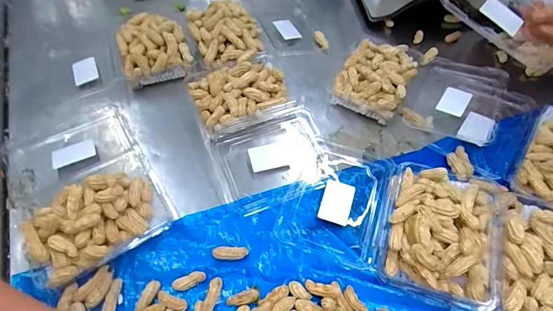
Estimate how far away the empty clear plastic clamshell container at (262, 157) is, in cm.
51.9
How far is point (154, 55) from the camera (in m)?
0.618
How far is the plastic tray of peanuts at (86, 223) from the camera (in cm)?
45.2
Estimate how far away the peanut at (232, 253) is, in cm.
45.0
